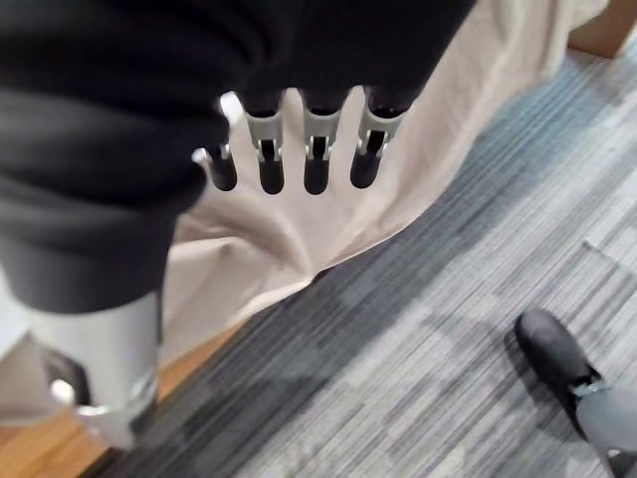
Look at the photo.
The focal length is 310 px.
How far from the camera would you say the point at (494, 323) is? From where the picture was taken, the point at (494, 323) is about 50.8 cm away.
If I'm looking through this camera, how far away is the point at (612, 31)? The picture puts the point at (612, 31) at a depth of 60.8 cm.
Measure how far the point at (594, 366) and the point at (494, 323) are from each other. The direct distance between the point at (594, 366) and the point at (494, 323) works out to 14.4 cm.
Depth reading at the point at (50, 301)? The depth of the point at (50, 301) is 6.0 cm.
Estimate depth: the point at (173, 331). From where the picture was taken, the point at (173, 331) is about 23.4 cm away.
